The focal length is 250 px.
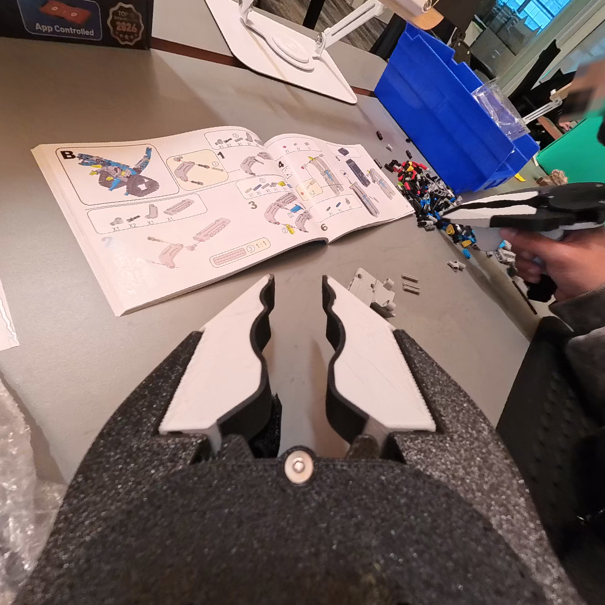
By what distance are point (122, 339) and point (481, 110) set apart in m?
0.55

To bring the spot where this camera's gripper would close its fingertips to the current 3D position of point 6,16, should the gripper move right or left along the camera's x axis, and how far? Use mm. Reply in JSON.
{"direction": "left", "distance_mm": 207}

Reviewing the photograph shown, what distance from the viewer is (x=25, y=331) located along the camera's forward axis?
0.405 feet

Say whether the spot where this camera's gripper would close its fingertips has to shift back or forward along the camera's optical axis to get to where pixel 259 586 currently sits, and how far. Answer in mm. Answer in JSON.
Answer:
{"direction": "back", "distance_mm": 115}

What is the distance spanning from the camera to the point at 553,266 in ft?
0.99

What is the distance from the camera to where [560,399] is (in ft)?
0.93

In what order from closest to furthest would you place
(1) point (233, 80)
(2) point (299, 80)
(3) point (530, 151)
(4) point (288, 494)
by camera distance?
(4) point (288, 494) < (1) point (233, 80) < (2) point (299, 80) < (3) point (530, 151)

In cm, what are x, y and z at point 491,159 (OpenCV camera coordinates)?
(30.0, -22.6, 40.3)

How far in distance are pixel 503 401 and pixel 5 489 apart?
0.36 meters

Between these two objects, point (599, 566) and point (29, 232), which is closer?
point (29, 232)

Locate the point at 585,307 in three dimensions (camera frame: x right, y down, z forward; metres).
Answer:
(0.343, 0.006, 0.308)

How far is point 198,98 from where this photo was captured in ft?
0.84

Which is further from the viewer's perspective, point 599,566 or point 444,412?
point 599,566

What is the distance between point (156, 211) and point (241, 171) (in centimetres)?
7.7

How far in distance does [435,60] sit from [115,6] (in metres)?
0.44

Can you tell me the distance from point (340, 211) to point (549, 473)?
0.30m

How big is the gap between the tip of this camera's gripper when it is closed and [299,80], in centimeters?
37.7

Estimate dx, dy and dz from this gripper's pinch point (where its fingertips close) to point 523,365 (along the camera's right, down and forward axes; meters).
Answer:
(0.275, 0.092, 0.164)

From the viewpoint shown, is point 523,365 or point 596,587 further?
point 523,365

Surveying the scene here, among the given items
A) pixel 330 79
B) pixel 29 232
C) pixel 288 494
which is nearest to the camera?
pixel 288 494

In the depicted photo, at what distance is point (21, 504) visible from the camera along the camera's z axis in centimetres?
8.2

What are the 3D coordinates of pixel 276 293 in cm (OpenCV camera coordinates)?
(-2.1, -0.7, 19.9)

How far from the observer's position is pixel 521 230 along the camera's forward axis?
1.003 feet

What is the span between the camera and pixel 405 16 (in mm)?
333

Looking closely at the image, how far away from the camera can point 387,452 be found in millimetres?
65

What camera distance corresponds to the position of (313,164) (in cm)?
27.2

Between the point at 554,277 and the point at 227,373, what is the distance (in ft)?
1.35
